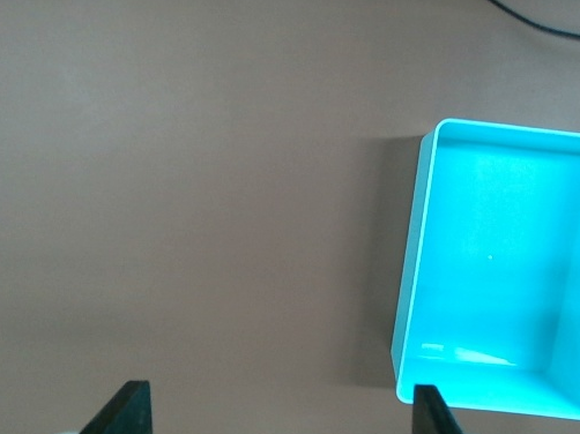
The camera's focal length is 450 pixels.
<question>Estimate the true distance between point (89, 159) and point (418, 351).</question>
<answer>Estimated: 497 mm.</answer>
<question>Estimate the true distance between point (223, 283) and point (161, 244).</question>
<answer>Estimated: 95 mm.</answer>
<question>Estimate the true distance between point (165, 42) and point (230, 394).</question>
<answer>Estimated: 463 mm.</answer>
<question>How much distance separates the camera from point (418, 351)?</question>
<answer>Maybe 592 mm.</answer>
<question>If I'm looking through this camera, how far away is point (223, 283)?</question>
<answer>Its depth is about 589 mm.</answer>
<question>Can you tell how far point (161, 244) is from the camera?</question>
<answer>I'd estimate 586 mm.</answer>
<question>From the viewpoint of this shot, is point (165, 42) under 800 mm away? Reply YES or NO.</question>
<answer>YES.</answer>
